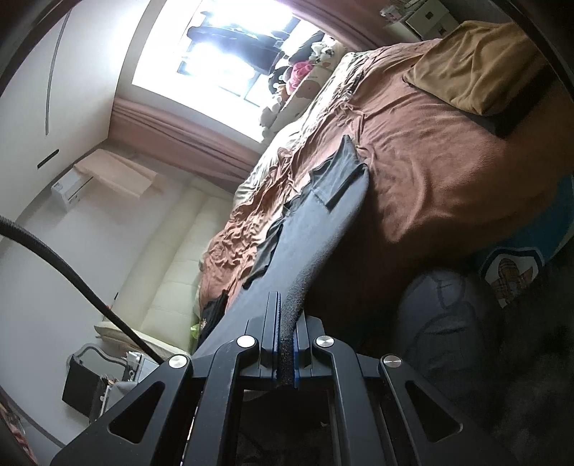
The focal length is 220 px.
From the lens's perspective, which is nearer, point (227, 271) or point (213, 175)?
point (227, 271)

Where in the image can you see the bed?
(431, 161)

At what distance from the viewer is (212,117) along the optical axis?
5.868 ft

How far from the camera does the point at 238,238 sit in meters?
1.254

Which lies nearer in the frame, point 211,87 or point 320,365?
point 320,365

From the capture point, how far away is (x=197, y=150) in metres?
1.906

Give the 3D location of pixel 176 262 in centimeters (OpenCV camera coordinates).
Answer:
(-82.6, 15.3, 160.1)

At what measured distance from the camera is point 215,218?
197.8 centimetres

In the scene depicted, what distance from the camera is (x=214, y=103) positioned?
75.17 inches

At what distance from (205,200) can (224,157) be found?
0.447m

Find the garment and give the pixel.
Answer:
(315, 229)

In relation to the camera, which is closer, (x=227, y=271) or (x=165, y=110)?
(x=227, y=271)

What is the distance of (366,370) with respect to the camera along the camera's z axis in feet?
0.228

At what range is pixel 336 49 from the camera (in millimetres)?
1139

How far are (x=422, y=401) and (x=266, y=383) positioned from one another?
0.178 ft

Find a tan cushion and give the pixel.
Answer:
(477,60)

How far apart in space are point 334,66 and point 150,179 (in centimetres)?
175.4

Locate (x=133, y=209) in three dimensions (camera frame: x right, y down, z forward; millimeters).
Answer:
(-1262, -271, 1589)

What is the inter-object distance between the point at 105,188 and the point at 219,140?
44.71 inches

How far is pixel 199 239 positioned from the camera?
1.789 m
